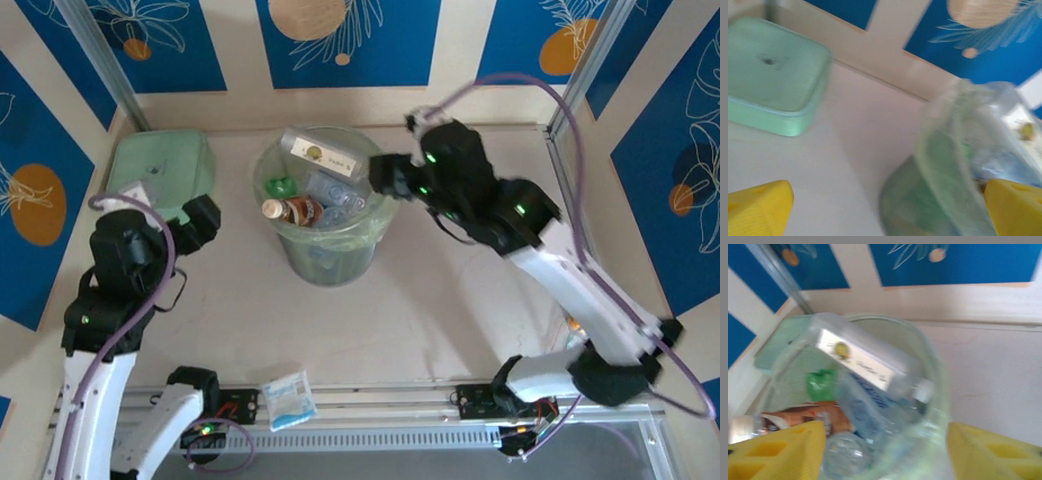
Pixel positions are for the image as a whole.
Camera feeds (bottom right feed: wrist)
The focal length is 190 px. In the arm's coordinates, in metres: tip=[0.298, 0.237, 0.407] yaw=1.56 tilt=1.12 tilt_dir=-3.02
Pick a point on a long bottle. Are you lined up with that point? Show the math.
Long bottle: at (865, 359)
Going straight down, the gripper lands at: (917, 466)
Offset right in the image ≈ -0.056 m
Offset up in the image ≈ 0.129 m
Image right, in the arm's axes = (cos(yaw), sin(yaw)) = (cos(1.56), sin(1.56)) = (0.011, 1.000)
Image up, in the arm's axes = (-sin(yaw), cos(yaw)) = (-1.000, 0.011)
Move = offset right × image right + offset up × image up = -0.056 × (0.011, 1.000) + 0.129 × (-1.000, 0.011) = (-0.130, -0.055) m
Target = tip + move = (0.298, 0.237) + (-0.130, -0.055) = (0.168, 0.182) m
Distance to move = √((-0.130)² + (-0.055)²) = 0.141 m
Lined up (within 0.02 m)? 0.141 ≥ 0.02, so no
